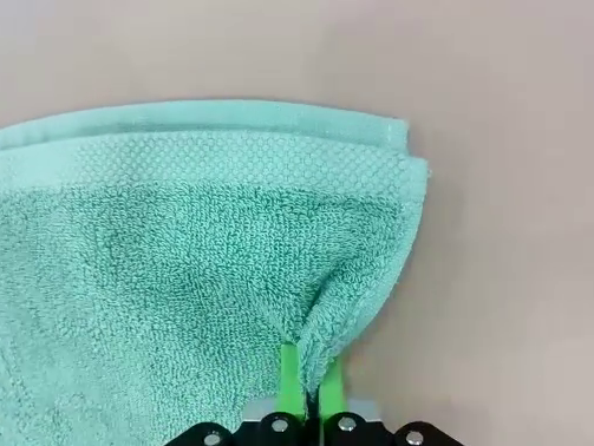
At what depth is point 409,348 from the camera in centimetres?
15.5

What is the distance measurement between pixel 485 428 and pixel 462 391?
0.026 meters

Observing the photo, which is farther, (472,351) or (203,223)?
(472,351)

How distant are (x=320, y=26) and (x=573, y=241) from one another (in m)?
0.125

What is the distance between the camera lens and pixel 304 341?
0.128 m

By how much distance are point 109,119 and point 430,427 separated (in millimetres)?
136

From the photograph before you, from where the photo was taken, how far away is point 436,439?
3.48 inches

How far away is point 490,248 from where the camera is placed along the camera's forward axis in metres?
0.147

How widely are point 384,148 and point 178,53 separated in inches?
3.08

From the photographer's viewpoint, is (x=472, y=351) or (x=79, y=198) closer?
(x=79, y=198)

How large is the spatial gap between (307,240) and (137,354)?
0.073 meters

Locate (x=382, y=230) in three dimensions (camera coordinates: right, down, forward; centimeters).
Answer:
(2.5, 0.2, 12.6)

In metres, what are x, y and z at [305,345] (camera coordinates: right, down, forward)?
(0.002, 0.037, 0.127)

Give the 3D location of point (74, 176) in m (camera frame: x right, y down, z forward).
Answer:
(-0.073, -0.016, 0.128)

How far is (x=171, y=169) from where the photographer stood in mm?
127

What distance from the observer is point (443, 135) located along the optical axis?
5.55 inches

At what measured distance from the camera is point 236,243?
0.129m

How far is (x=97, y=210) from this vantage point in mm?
130

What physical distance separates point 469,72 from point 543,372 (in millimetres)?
126

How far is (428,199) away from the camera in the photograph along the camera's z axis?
145mm
